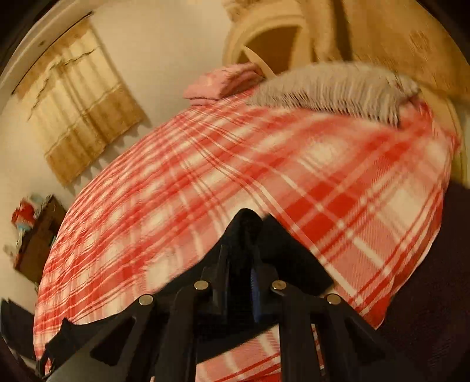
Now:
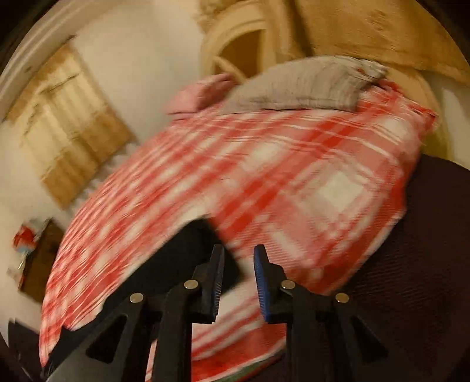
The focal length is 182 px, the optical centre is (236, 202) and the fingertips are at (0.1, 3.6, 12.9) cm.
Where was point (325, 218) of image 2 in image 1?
[398, 231]
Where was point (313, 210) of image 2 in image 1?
[387, 222]
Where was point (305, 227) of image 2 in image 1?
[385, 238]
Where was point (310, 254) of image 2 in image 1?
[389, 264]
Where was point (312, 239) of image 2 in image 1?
[391, 250]
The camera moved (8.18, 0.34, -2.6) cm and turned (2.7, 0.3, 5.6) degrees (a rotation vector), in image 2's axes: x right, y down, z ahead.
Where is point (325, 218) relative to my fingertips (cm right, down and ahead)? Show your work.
Match in image 1: (398, 231)
Lens distortion: too large to triangulate
Depth by eye ≈ 15.7 cm
Right of the camera ≈ 8.5 cm
Down from the camera ≈ 1.5 cm
From the fingertips = (right, down, depth) - fingertips = (8.5, 1.5, 15.7) - (0.1, 3.6, 12.9) = (8.4, -2.1, 2.8) cm
Between the fingers? no
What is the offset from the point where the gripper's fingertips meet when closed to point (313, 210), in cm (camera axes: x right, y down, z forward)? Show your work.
Match in image 1: (387, 222)
Lens distortion: too large to triangulate
Depth by eye ≈ 17.3 cm
Right of the camera ≈ 7.9 cm
Down from the camera ≈ 0.8 cm
From the fingertips = (right, down, depth) - fingertips = (7.9, 0.8, 17.3) - (0.1, 3.6, 12.9) = (7.8, -2.8, 4.4) cm
Between the fingers? no
